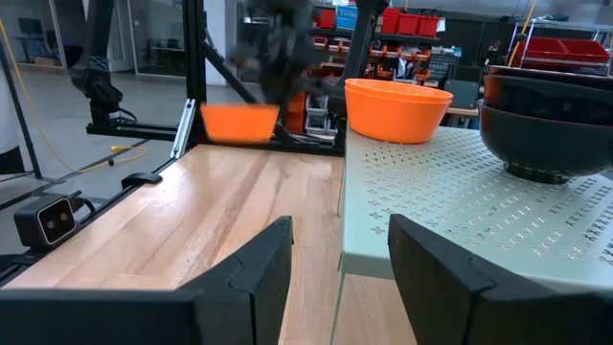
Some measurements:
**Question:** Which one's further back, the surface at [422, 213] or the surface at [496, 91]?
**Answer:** The surface at [496, 91]

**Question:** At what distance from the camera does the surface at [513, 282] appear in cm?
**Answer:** 6.1cm

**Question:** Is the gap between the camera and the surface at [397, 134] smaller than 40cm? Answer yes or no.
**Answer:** Yes

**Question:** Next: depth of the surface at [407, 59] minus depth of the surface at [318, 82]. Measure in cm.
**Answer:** 179.4cm

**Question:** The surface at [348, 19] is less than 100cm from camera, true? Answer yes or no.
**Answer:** No

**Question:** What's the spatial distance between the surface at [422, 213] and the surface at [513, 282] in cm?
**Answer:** 11.7cm

